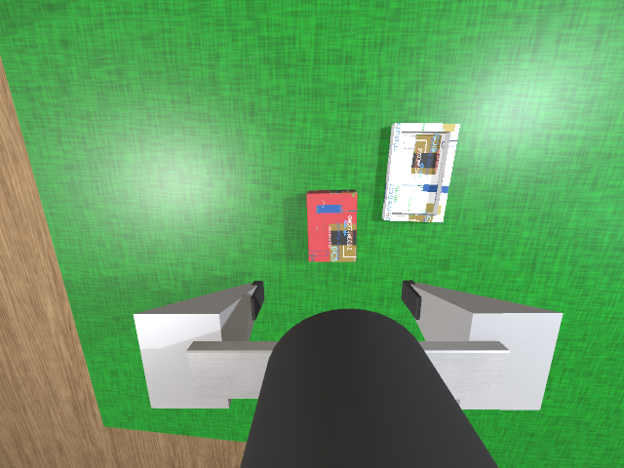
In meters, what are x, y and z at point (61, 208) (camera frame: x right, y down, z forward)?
(-0.351, -0.036, 0.337)

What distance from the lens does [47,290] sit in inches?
47.49

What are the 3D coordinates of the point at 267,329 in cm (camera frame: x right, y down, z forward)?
(-6.7, 14.4, 36.5)

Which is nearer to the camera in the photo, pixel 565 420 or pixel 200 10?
pixel 200 10

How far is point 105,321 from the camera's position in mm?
385

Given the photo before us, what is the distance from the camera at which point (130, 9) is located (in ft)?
0.87

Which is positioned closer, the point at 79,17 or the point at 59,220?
the point at 79,17

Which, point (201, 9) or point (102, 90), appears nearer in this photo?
point (201, 9)

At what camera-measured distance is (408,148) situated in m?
0.28

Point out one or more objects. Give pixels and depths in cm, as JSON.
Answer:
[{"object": "box", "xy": [331, 225], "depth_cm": 27.5}, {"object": "tray", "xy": [419, 171], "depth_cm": 28.4}]

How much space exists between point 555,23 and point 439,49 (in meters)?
0.11

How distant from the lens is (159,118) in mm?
294

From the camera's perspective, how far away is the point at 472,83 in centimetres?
25.9

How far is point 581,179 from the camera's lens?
27.6 centimetres

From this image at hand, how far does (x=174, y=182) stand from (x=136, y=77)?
125 mm

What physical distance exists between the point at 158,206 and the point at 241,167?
0.13 m

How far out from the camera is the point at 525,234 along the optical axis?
29.7cm

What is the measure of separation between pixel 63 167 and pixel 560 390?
767mm
